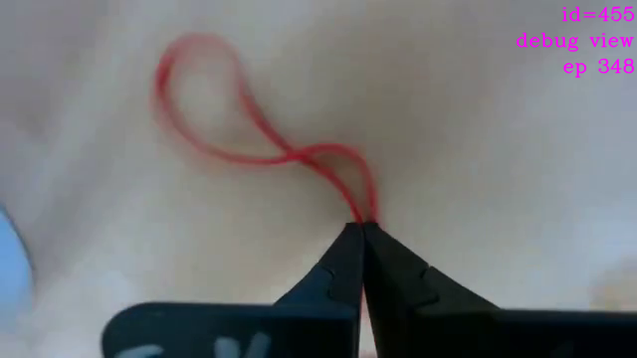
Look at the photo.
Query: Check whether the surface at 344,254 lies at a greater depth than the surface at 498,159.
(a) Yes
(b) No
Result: b
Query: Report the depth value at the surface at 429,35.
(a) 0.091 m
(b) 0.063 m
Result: a
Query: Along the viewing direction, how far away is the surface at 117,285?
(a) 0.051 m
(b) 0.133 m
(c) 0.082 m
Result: b
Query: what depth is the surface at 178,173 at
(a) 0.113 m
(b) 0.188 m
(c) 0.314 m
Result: a
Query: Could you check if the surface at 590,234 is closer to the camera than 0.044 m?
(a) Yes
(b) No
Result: b
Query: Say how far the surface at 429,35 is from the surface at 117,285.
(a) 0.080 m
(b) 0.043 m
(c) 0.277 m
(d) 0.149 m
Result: d
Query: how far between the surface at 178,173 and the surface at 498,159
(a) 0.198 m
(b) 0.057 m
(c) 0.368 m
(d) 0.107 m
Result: d
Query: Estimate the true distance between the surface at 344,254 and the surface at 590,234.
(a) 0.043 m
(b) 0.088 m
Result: b
